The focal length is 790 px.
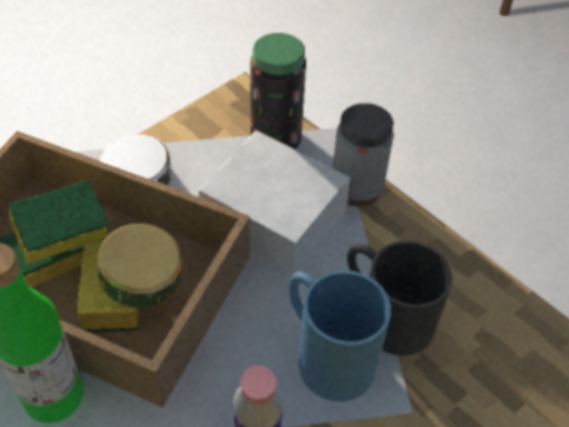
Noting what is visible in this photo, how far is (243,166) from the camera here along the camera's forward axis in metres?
0.894

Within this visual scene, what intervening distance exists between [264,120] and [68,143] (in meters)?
1.080

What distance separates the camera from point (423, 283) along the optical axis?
2.745 feet

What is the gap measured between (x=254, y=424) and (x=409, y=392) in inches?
7.44

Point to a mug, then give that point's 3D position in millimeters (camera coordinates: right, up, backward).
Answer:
[408, 283], at (131, -74, -850)

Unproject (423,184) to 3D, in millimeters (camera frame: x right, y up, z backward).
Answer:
(319, 67, -1845)

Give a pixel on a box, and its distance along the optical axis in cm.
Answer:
[280, 199], 86.5 cm

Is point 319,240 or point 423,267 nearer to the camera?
point 423,267

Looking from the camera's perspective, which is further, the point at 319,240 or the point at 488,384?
the point at 319,240

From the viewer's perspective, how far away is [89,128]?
1.930 metres

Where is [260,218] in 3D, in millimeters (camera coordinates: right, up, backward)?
(-26, -6, -848)

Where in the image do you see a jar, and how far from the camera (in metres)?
[363, 151], 0.864 metres

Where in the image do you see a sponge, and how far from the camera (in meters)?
(58, 221), 0.811 meters

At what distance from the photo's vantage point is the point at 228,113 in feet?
3.401

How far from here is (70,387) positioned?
74.0 centimetres

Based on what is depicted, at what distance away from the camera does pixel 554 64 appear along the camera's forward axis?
2.121 meters

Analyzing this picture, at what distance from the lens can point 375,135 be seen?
85.4cm

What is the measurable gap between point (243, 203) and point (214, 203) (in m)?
0.035

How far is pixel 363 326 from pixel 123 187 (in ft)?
1.004

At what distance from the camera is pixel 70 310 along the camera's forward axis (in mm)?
838
